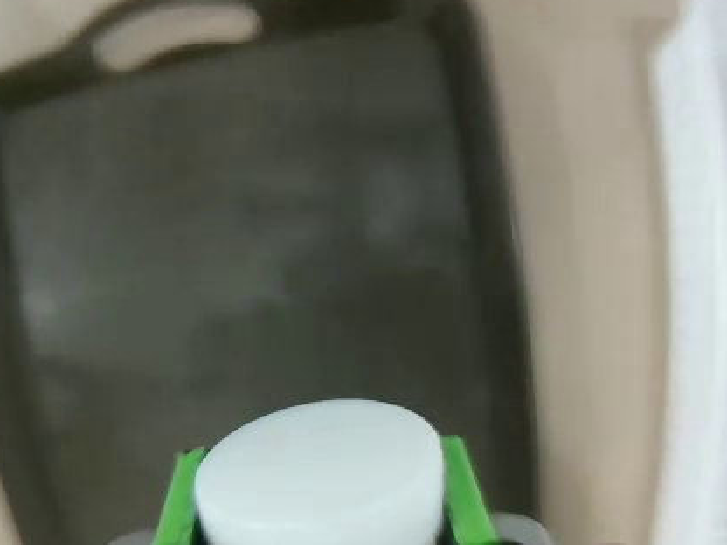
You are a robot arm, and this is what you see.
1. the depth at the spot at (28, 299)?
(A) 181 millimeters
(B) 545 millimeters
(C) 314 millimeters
(C)
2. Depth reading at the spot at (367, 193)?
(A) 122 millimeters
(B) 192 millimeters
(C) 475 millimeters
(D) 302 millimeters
(D)
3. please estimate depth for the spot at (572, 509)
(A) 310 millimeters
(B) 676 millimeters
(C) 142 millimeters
(A)
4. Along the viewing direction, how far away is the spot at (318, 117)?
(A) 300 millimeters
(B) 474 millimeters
(A)
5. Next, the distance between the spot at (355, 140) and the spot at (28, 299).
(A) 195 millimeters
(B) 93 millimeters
(A)
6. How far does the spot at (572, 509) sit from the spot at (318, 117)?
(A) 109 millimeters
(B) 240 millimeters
(B)
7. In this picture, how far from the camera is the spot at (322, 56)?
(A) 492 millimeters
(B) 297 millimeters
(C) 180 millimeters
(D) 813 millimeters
(B)
